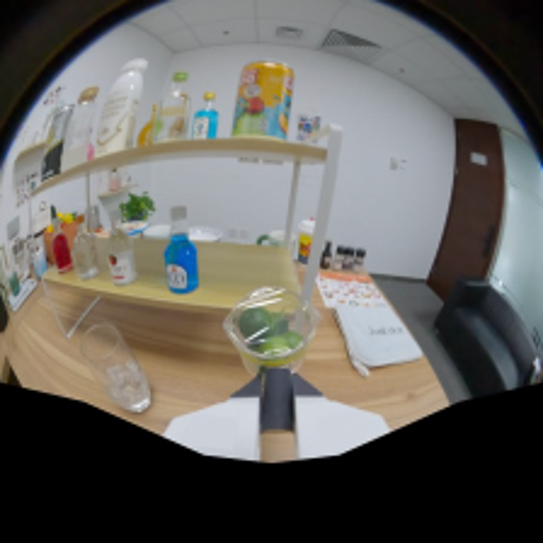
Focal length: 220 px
Where along the depth axis is pixel <180, 202>, counting from the camera?
1.901 m

Between pixel <175, 330> and pixel <386, 296>, what's the distance?
2.169 m

How far is it from pixel <187, 149> over to pixel <449, 253>?
2.987 m

Need the closer of pixel <187, 149> and pixel <304, 253> to the camera.
Pixel <187, 149>

At what distance from the camera does pixel <238, 418> appear?
0.077 m

